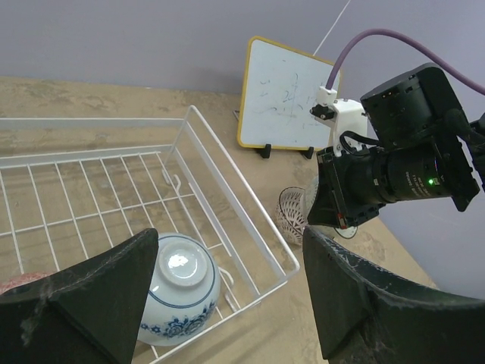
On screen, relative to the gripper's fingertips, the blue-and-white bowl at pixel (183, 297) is lower.
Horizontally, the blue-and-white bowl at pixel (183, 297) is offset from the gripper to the left.
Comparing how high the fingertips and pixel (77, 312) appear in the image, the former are higher.
